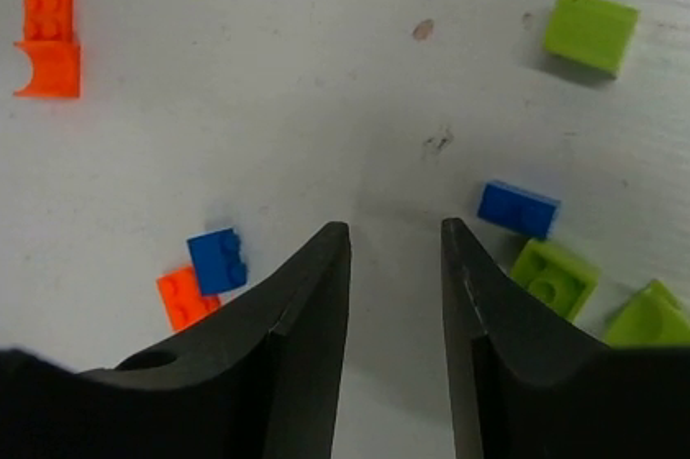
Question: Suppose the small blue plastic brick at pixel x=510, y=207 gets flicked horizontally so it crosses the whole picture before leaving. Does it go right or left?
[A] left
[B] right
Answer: A

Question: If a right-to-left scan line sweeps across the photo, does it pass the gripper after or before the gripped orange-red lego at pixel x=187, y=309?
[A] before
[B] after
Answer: A

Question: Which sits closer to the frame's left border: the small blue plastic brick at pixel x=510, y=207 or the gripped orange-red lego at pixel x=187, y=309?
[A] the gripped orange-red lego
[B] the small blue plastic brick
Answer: A

